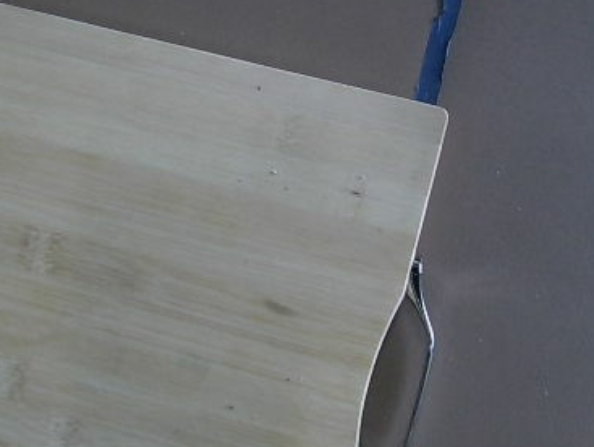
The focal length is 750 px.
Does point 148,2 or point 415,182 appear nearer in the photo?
point 415,182

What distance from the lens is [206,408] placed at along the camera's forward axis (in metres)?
0.328

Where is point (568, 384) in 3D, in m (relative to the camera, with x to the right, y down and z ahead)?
(0.118, 0.070, 0.324)

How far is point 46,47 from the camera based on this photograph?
34.1 centimetres

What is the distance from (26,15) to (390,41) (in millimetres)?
166

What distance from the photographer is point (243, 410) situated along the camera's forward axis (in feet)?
1.073

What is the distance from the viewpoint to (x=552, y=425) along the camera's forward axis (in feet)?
1.065

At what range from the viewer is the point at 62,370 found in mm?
335

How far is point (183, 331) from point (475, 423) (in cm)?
13.4

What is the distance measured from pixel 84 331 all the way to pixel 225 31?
14.9 centimetres

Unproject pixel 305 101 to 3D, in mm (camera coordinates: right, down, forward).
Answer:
(4, -54, 328)

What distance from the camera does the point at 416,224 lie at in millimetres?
322

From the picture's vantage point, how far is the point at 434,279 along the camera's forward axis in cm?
33.0

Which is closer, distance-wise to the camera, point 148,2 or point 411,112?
point 411,112

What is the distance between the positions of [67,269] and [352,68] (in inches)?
6.14

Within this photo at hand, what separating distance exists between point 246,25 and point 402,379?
174mm

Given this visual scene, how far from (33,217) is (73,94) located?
58 mm

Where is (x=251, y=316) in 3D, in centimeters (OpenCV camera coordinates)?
(-2.0, 4.1, 32.7)

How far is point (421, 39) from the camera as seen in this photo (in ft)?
1.091

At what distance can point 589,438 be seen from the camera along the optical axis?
323 millimetres
